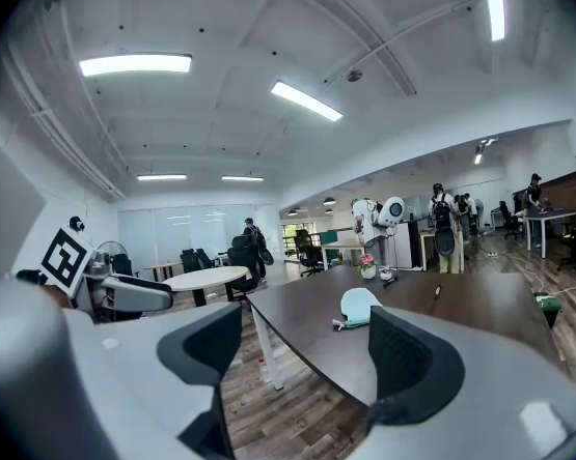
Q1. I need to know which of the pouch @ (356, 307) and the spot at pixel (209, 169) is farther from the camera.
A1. the spot at pixel (209, 169)

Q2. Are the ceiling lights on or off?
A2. On

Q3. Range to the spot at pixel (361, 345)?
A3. about 1.1 ft

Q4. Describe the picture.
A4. A wide-angle view of a bright, open office or lab shows a dark table holding a light blue item, a small pot of flowers and a pen, with white robotic equipment, other tables, chairs and several people around the room.

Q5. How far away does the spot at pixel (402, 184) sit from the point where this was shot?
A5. about 13.9 ft

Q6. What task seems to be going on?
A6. A robot appears to be working at a dark table with a few small items on it, though the exact task isn't clear.

